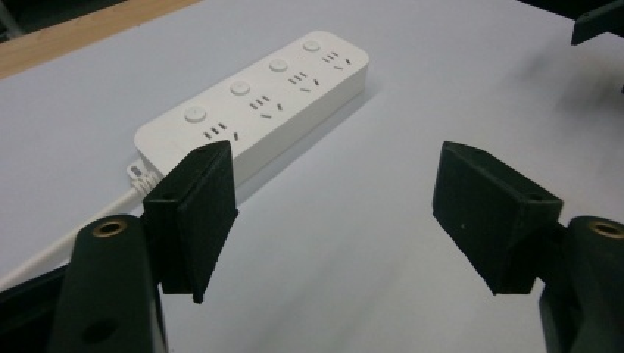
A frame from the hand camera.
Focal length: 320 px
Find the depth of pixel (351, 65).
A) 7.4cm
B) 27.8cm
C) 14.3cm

B)

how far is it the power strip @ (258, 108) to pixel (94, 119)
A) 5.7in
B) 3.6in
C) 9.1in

A)

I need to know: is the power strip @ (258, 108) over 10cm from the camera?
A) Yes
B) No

A)

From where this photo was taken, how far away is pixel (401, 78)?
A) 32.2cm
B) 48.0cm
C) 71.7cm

A)

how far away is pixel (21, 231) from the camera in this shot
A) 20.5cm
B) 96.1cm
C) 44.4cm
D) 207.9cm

A)

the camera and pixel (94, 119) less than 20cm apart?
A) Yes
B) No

B)

